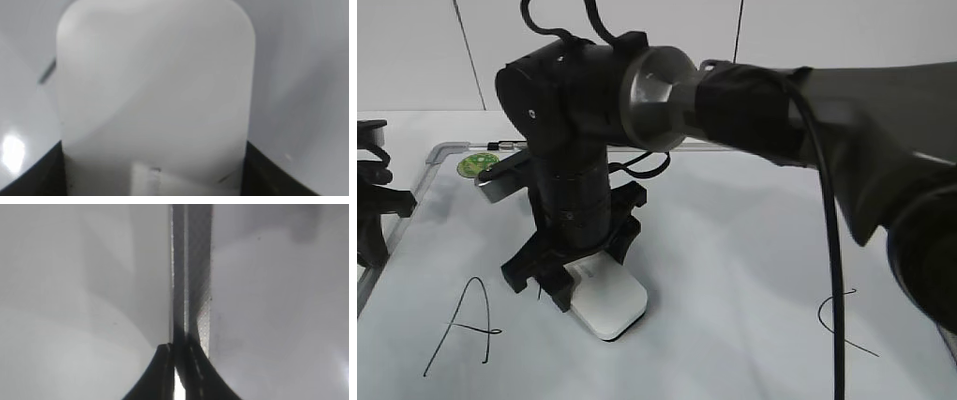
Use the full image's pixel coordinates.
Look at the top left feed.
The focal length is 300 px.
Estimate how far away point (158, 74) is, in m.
0.092
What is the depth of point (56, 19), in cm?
12.8
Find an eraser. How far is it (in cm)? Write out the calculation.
Position in the image: (154, 85)
Edges: (61, 121), (248, 121)
Span in pixels = 248 - 61 = 187 px
Physical span ≈ 5.9 cm
Distance from the camera = focal length · physical span / span in pixels = 300 · 5.9 / 187 = 9.5 cm
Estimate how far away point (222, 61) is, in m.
0.091
